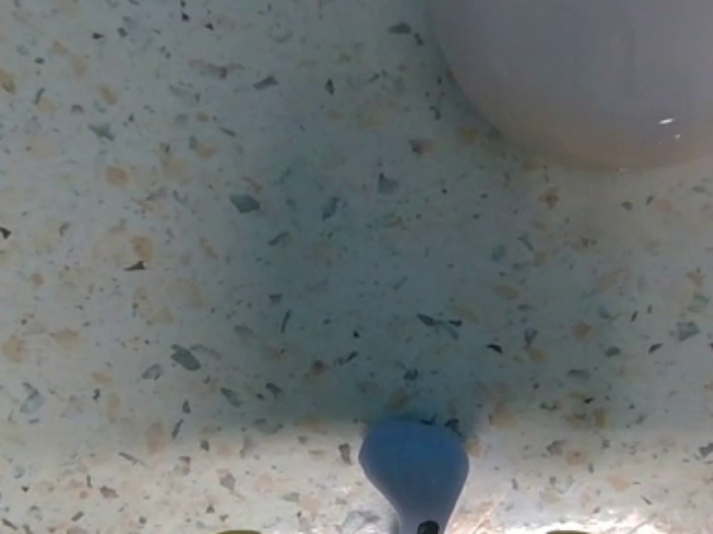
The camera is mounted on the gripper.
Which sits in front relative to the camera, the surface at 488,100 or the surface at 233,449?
the surface at 488,100

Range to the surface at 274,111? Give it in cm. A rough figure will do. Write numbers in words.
eleven centimetres

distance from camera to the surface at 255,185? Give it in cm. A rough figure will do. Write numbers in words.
eleven centimetres

